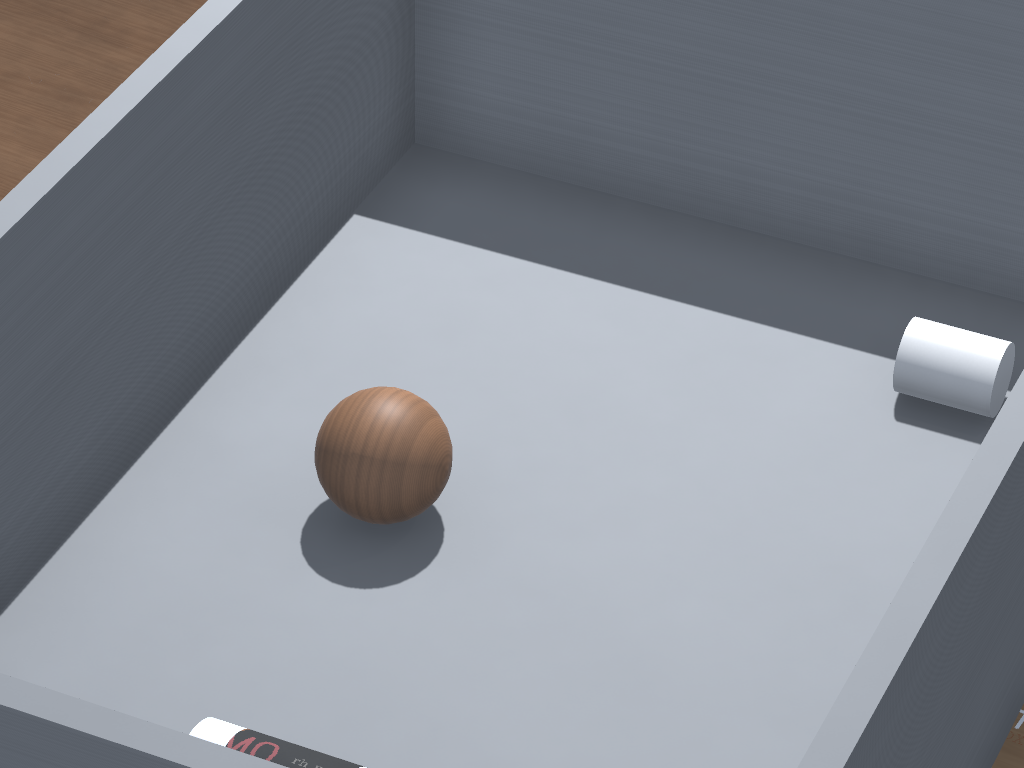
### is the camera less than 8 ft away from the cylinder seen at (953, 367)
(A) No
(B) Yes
B

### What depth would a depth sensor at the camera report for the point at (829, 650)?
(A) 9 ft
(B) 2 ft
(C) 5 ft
C

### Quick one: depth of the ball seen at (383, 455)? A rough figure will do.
5 ft.

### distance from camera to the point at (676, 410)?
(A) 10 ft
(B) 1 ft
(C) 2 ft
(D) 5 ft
D

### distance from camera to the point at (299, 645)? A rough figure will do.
5 ft.

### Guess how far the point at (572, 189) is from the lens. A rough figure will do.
5 ft.

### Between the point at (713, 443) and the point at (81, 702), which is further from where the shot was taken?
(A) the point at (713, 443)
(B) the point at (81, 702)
A

